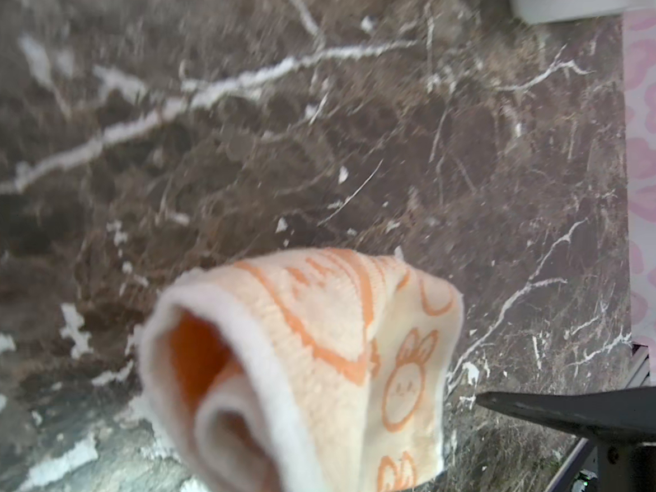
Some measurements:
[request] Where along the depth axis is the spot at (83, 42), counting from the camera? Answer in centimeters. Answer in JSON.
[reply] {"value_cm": 14.7}
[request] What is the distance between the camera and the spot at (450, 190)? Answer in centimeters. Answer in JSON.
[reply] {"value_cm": 29.7}
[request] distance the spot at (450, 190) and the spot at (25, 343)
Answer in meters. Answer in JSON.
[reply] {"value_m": 0.273}
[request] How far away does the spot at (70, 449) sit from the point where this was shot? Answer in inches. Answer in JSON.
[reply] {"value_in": 5.7}
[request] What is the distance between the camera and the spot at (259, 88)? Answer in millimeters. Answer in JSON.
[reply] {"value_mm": 195}
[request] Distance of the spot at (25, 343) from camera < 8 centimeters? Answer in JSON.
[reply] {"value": false}
